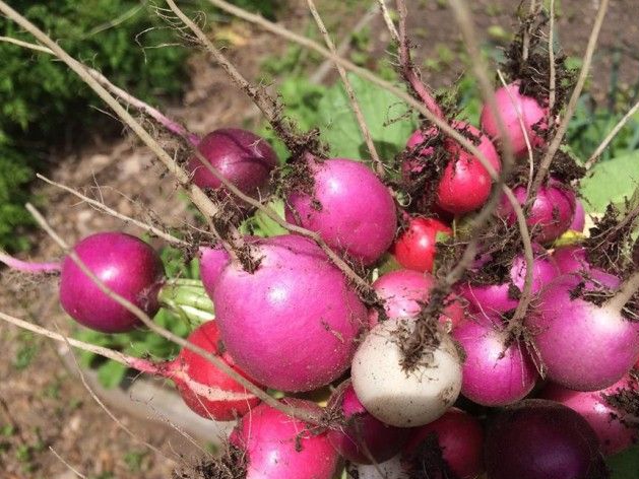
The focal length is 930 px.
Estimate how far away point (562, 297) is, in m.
0.25
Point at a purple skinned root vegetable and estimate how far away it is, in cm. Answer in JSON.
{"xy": [289, 315], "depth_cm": 25.6}
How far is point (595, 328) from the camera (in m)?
0.24
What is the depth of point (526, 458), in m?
0.26
